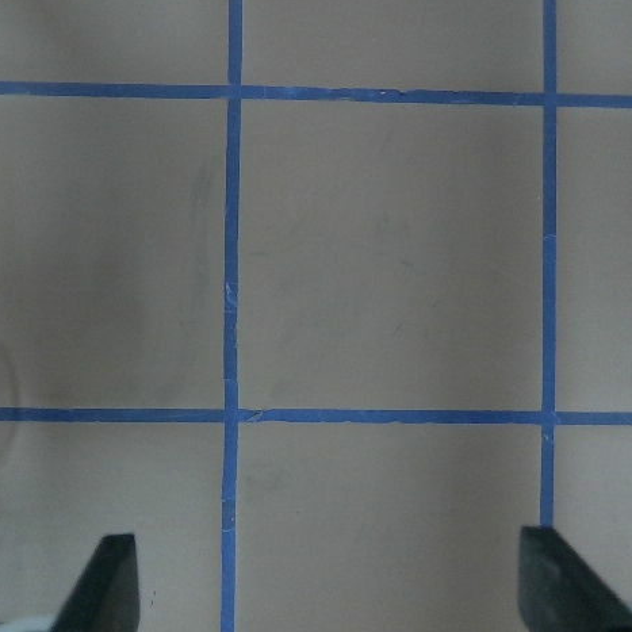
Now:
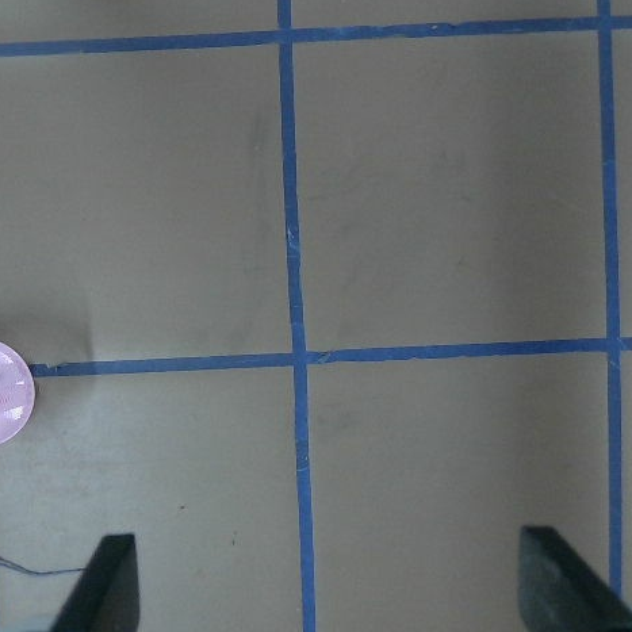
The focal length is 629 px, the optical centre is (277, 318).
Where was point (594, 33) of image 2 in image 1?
[540, 108]
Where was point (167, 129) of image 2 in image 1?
[110, 176]
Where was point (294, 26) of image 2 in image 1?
[243, 82]
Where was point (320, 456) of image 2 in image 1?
[246, 518]
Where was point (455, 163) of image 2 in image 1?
[397, 227]
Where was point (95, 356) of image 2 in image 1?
[20, 402]
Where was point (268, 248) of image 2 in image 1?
[206, 301]
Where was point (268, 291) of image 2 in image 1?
[203, 345]
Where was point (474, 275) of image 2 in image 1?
[411, 340]
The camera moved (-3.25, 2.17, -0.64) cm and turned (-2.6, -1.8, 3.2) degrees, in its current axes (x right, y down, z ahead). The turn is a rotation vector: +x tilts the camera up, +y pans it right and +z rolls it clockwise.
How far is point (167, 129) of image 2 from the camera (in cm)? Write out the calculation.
In image 1: (110, 176)
Lens distortion: small
Without the rotation = (110, 176) rotated by (2.6, 1.8, -3.2) degrees = (121, 156)
Shift in x = 121 - 167 = -46 px
Pixels from centre = 121 - 277 = -156 px
Depth = (focal length * move right - pixels from centre * move ahead) / shift = (629 * (-3.25) - (-156) * (-0.64)) / (-46) = (-2044.25 - 99.84) / (-46) = -2144.09 / (-46) = 46.6 cm
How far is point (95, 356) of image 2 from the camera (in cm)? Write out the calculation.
In image 1: (20, 402)
Lens distortion: small
Without the rotation = (20, 402) rotated by (2.6, 1.8, -3.2) degrees = (48, 386)
Shift in x = 48 - 95 = -47 px
Pixels from centre = 48 - 277 = -229 px
Depth = (focal length * move right - pixels from centre * move ahead) / shift = (629 * (-3.25) - (-229) * (-0.64)) / (-47) = (-2044.25 - 146.56) / (-47) = -2190.81 / (-47) = 46.6 cm
